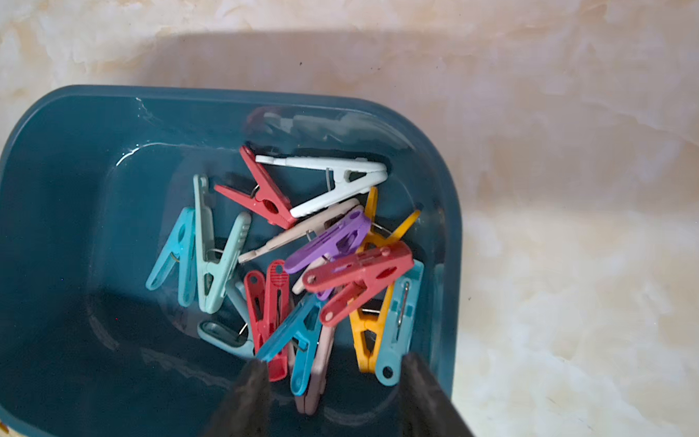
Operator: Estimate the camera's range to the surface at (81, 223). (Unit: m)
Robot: 0.228 m
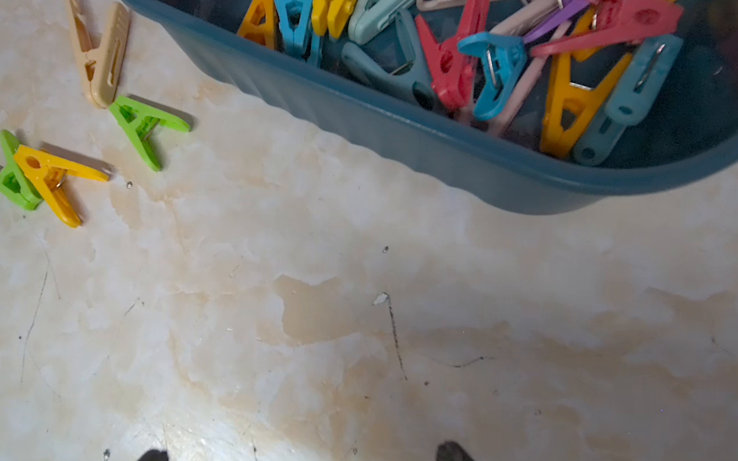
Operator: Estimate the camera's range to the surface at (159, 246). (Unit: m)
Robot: 0.187 m
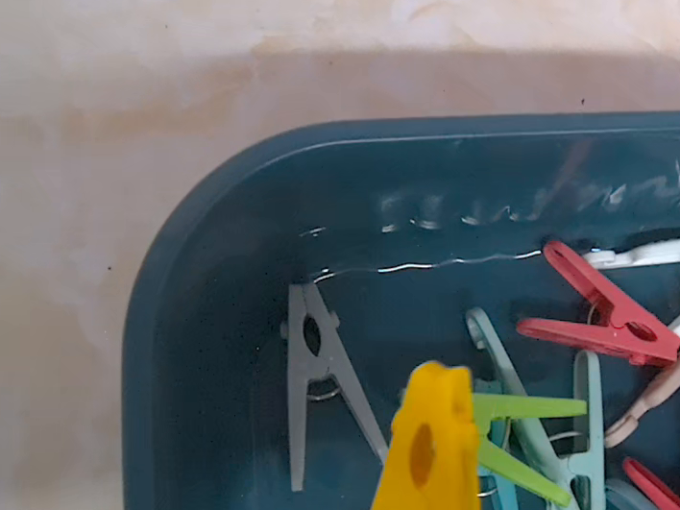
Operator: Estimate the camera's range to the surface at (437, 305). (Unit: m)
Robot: 0.206 m
